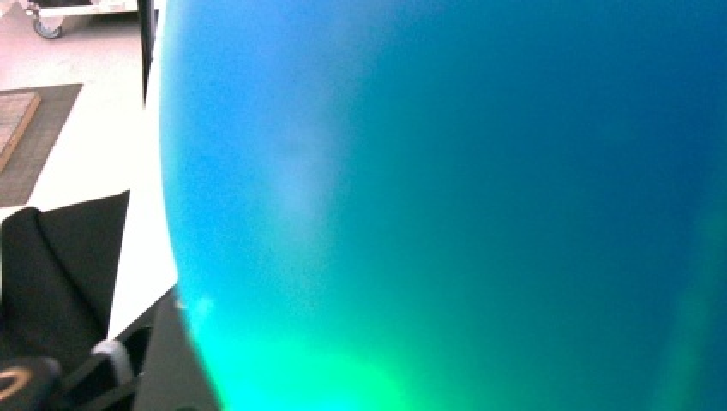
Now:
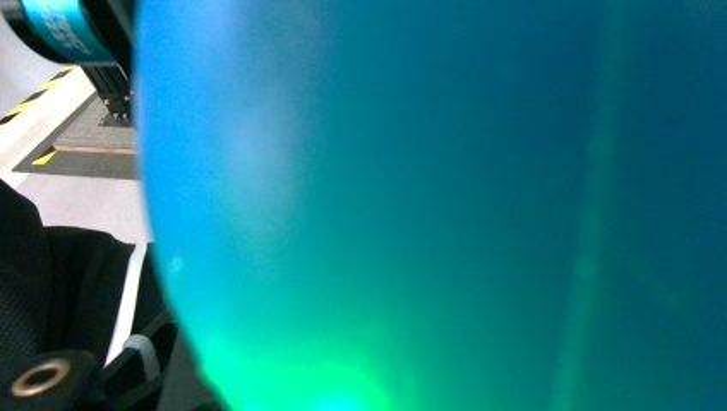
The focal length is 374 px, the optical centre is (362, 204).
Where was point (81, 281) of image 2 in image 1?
out of view
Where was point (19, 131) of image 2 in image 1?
out of view
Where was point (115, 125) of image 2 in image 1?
out of view
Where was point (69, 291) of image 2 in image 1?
out of view
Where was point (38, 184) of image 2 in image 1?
out of view
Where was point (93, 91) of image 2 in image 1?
out of view
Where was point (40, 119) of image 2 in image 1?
out of view
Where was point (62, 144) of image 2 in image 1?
out of view
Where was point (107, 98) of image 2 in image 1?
out of view
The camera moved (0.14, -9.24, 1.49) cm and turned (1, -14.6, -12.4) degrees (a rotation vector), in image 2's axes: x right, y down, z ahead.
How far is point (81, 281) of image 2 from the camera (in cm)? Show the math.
Same point in image 1: out of view, so can't triangulate
Depth ≈ 33.2 cm
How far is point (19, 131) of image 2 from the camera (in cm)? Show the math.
Same point in image 1: out of view, so can't triangulate
Depth ≈ 159.2 cm
